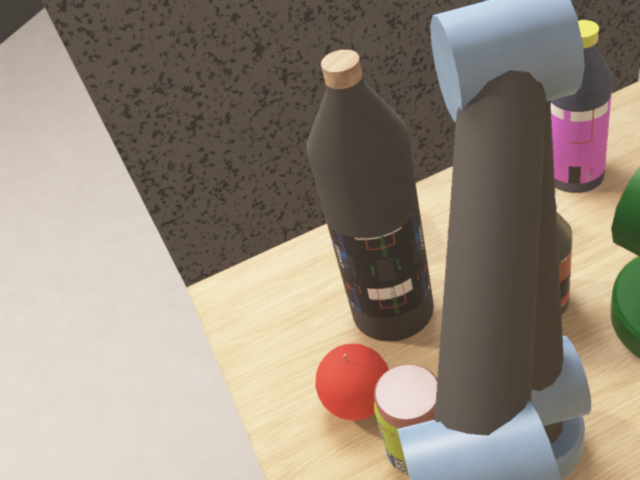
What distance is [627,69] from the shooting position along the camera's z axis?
48.94 inches

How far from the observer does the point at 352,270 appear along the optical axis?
713 millimetres

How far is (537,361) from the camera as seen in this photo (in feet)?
1.830

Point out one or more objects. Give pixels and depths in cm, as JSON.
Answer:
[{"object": "bottle", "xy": [370, 203], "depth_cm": 64.0}]

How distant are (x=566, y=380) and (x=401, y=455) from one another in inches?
6.16

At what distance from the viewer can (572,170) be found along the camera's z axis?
0.848 metres

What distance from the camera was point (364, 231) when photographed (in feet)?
2.180

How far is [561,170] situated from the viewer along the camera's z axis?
33.72 inches

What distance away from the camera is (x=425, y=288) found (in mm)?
753

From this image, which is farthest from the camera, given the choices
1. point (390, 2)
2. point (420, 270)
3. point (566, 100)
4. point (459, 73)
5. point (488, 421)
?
point (390, 2)

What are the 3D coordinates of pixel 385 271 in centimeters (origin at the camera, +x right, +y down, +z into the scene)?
(6.1, 2.9, 70.2)

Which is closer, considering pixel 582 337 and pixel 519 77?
pixel 519 77

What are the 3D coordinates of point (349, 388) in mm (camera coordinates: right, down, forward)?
(27, 134, 681)

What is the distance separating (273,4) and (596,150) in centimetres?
41.7

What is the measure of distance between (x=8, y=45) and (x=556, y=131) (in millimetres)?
3180

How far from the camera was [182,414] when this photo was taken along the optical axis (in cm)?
184.5

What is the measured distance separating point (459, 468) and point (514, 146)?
0.170 metres

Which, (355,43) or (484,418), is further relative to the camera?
(355,43)
